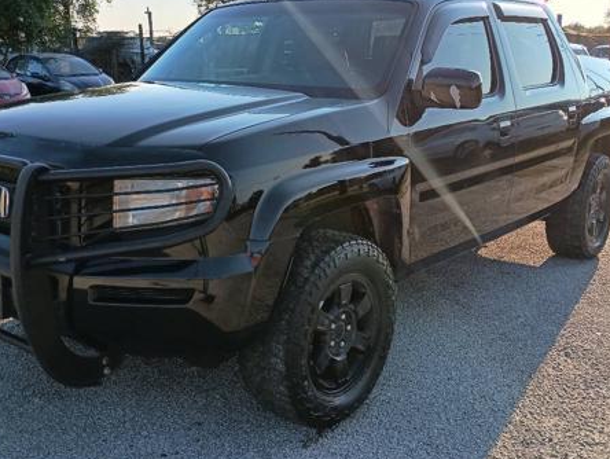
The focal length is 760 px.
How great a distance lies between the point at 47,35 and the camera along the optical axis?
24.4m

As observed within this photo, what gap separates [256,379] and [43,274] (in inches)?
37.3

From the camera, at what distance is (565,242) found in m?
5.83

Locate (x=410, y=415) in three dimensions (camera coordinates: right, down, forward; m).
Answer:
(0.47, 0.83, 3.45)

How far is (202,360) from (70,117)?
1.14 meters

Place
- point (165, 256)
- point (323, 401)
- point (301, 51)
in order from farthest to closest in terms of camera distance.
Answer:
point (301, 51) → point (323, 401) → point (165, 256)

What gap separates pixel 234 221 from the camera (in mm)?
2712

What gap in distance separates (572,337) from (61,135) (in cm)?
305

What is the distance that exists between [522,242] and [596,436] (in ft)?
10.9

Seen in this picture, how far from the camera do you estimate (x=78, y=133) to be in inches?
113

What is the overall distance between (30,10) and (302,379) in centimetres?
2308

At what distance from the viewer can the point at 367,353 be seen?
3.44 metres

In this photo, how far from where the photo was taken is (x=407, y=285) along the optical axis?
17.2ft

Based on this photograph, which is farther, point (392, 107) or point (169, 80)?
point (169, 80)

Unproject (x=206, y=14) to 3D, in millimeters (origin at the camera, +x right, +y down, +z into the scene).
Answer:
(-634, -1388, 4823)

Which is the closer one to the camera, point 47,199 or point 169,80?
point 47,199

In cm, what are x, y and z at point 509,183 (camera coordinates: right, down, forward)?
(121, -28, 457)

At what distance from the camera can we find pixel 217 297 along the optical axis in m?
2.68

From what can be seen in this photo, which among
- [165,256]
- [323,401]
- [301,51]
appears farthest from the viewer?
[301,51]

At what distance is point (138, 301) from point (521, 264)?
3880 mm

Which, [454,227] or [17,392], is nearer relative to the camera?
[17,392]

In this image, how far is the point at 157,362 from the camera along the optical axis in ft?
12.7

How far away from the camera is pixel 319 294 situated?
3.03m
